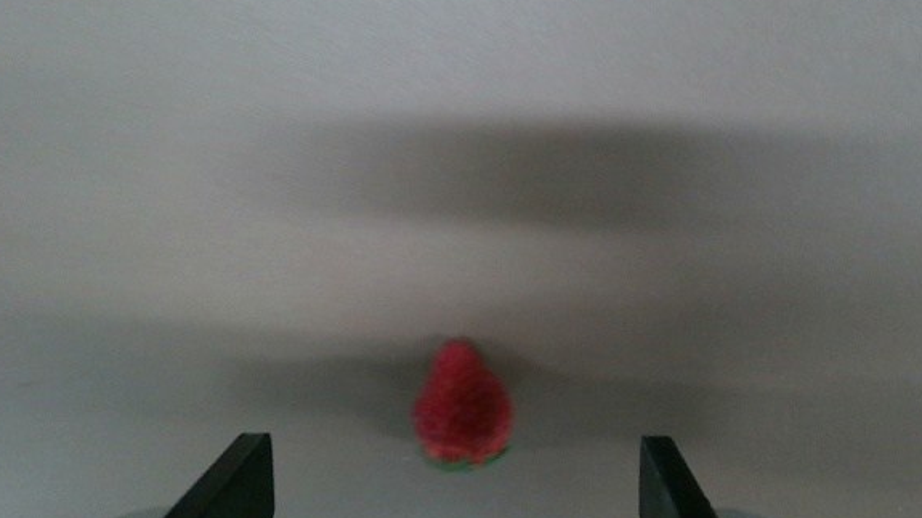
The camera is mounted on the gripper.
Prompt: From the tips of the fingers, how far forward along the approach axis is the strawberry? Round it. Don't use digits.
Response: Three centimetres.

